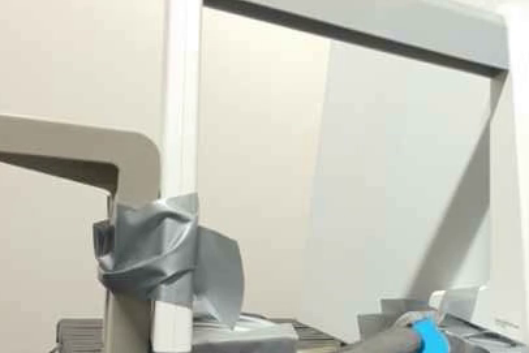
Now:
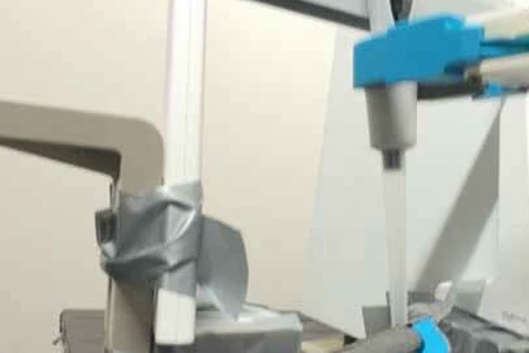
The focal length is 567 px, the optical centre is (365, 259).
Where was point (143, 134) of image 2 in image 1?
[141, 149]
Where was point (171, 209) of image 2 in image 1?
[168, 220]
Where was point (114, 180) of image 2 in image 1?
[111, 193]
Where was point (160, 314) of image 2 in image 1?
[158, 324]
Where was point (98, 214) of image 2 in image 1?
[96, 226]
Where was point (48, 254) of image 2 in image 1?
[45, 264]
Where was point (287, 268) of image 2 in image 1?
[283, 277]
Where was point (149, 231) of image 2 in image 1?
[146, 243]
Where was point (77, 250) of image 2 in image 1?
[74, 260]
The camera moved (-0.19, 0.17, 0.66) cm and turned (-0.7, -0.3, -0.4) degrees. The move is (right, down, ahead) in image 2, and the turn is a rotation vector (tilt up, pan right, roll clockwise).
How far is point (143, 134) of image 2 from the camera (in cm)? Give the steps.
Same point in image 1: (141, 149)
Lens distortion: small
Corrected for the turn = (141, 149) rotated by (0.7, 0.3, 0.4) degrees = (145, 140)
Shift in y = 140 - 134 = 6 px, too small to triangulate
Depth by eye ≈ 31.6 cm
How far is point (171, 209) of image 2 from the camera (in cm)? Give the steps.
Same point in image 1: (168, 220)
Lens distortion: small
Corrected for the turn = (168, 220) rotated by (0.7, 0.3, 0.4) degrees = (171, 212)
Shift in y = 212 - 209 = 3 px, too small to triangulate
Depth by eye ≈ 31.8 cm
